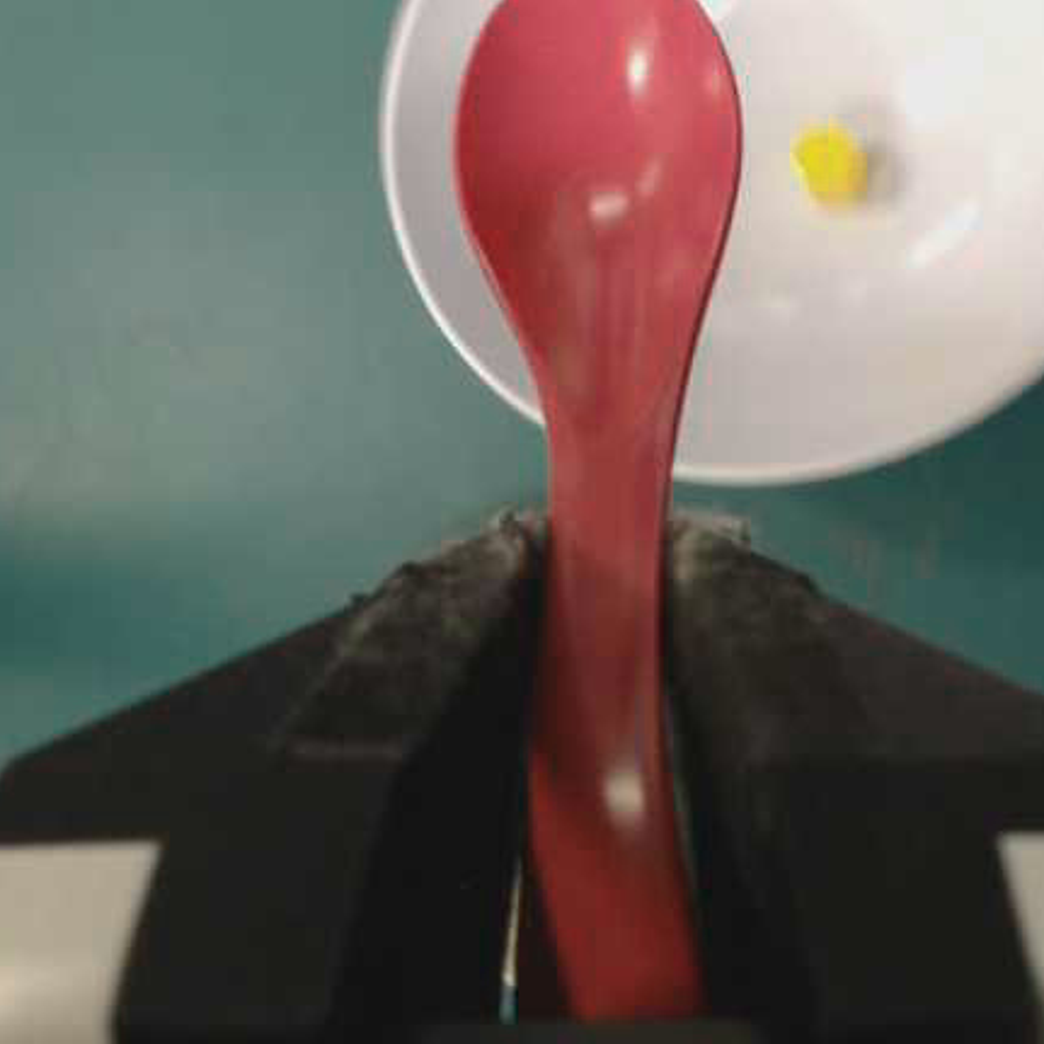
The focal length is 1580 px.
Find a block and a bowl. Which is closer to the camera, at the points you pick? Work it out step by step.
Block: pixel (829, 165), depth ≈ 32.6 cm
Bowl: pixel (1025, 316), depth ≈ 29.2 cm
Compare the depths: 29.2 < 32.6
Answer: bowl
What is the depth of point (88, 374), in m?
0.405
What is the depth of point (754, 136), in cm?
34.5
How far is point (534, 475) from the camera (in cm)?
36.3
